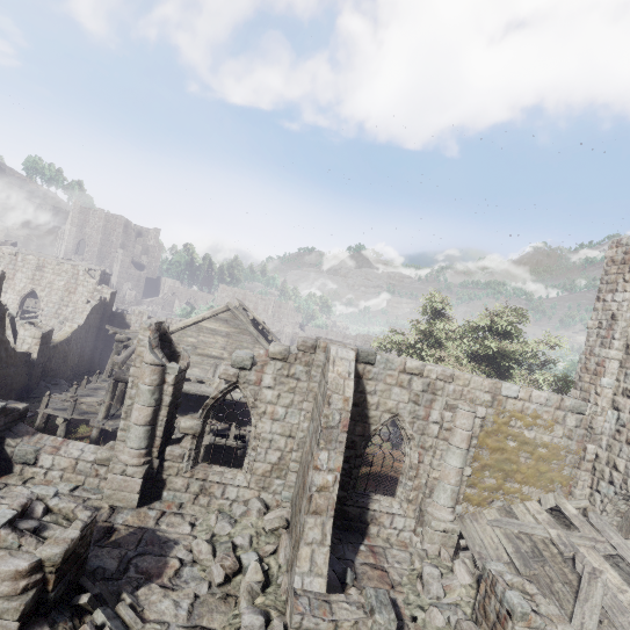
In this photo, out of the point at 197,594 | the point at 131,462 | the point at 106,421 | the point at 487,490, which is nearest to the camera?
the point at 197,594

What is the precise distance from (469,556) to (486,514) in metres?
1.91

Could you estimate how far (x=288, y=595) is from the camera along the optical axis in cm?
809

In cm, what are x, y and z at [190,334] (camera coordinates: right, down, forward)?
(-662, 113, 1980)

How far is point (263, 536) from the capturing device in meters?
10.0

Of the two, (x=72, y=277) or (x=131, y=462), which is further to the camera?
(x=72, y=277)

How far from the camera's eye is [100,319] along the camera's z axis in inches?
1310

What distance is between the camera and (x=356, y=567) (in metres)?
10.3

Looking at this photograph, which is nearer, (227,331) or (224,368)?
(224,368)

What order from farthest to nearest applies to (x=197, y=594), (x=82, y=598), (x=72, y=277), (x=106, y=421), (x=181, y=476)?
(x=72, y=277), (x=106, y=421), (x=181, y=476), (x=197, y=594), (x=82, y=598)

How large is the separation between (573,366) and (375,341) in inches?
1968

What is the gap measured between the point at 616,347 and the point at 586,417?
102 inches

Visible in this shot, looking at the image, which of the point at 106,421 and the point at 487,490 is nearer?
the point at 487,490

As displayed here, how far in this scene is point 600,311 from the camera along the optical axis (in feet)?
44.2

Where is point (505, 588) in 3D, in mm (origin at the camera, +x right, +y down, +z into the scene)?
(4040, 5839, 7619)

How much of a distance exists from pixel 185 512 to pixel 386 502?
21.6 feet

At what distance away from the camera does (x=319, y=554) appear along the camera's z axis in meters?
8.20

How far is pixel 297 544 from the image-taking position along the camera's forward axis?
8472 mm

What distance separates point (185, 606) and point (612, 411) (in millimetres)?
14059

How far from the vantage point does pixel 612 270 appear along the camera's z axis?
43.9ft

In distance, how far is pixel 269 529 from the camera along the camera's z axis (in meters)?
10.2

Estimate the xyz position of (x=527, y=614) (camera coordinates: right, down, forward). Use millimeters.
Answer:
(4224, 5979, 7116)

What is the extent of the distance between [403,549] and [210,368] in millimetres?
11912
